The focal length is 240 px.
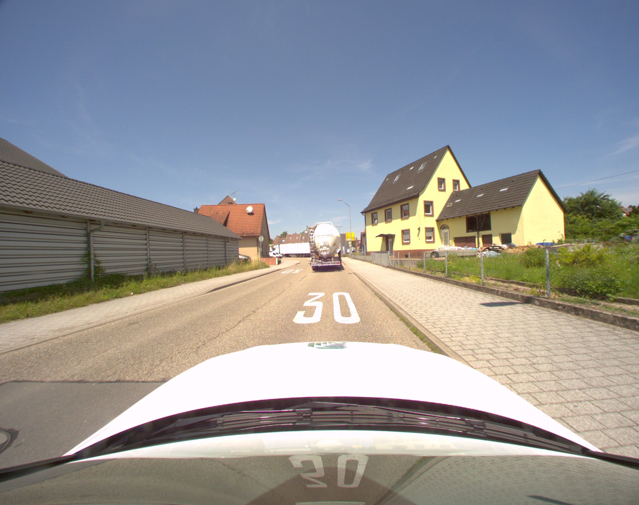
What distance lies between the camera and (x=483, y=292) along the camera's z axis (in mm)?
6772

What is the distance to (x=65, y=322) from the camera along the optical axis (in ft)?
17.8

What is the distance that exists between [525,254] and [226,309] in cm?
1124

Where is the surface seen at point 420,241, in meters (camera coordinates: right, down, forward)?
(10.08, -1.01, 25.07)

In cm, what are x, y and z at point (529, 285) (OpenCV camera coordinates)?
(498, 83, 578)

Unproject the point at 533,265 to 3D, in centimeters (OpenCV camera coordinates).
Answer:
(786, 55, 898)

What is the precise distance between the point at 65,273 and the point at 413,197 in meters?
25.6

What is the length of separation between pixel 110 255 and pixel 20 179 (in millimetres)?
3498

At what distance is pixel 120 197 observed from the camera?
41.9 feet

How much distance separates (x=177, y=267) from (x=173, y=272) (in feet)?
4.73

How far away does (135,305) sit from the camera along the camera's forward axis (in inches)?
281

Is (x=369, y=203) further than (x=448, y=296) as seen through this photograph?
Yes

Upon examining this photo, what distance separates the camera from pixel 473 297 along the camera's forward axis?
20.5ft

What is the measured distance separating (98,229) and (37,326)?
16.7 ft

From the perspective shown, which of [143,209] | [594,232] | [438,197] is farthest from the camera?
[594,232]

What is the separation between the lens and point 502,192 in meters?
20.9

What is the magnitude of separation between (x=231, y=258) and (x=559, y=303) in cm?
2076

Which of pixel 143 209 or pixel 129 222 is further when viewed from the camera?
pixel 143 209

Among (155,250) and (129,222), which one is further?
(155,250)

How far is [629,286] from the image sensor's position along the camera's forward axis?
506 centimetres

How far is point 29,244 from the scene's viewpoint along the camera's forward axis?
723 cm

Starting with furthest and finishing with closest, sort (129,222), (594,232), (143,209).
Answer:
(594,232)
(143,209)
(129,222)

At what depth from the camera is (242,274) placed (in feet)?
57.2
